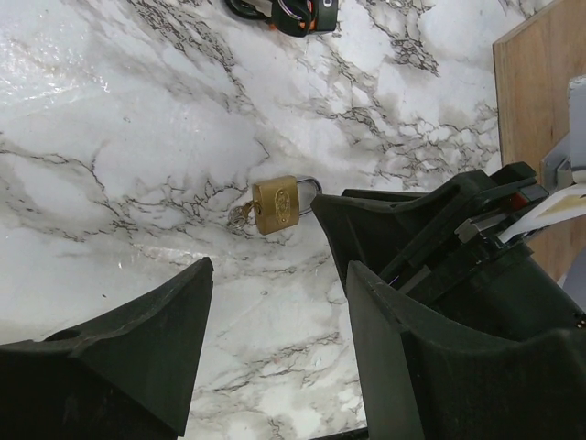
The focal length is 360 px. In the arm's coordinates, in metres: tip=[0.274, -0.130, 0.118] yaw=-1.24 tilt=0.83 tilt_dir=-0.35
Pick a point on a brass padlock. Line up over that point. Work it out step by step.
Brass padlock: pixel (276, 203)
Going straight down, the gripper lands at: (193, 218)
Error right in the image ~ 0.055 m
Error up in the image ~ 0.006 m
Image right, in the arm's axes = (cos(yaw), sin(yaw)) = (cos(-1.24), sin(-1.24)) = (0.325, -0.946)
Image up, in the arm's axes = (-sin(yaw), cos(yaw)) = (0.946, 0.325)
Move = error right * image right + error up * image up = 0.055 * (0.325, -0.946) + 0.006 * (0.946, 0.325) = (0.024, -0.050) m
Goal = tip + move = (0.274, -0.130) + (0.024, -0.050) = (0.298, -0.180) m
Length of the move = sqrt(0.024**2 + (-0.050)**2) = 0.055 m
Lined up before the move (within 0.02 m)? 0.055 >= 0.02, so no
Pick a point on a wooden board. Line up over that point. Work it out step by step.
Wooden board: pixel (540, 55)
Going straight down, the gripper lands at: (193, 218)
Error right in the image ~ 0.402 m
Error up in the image ~ 0.135 m
Image right, in the arm's axes = (cos(yaw), sin(yaw)) = (cos(-1.24), sin(-1.24)) = (0.325, -0.946)
Image up, in the arm's axes = (-sin(yaw), cos(yaw)) = (0.946, 0.325)
Move = error right * image right + error up * image up = 0.402 * (0.325, -0.946) + 0.135 * (0.946, 0.325) = (0.258, -0.336) m
Goal = tip + move = (0.274, -0.130) + (0.258, -0.336) = (0.532, -0.466) m
Length of the move = sqrt(0.258**2 + (-0.336)**2) = 0.424 m
Lined up before the move (within 0.02 m)? 0.424 >= 0.02, so no
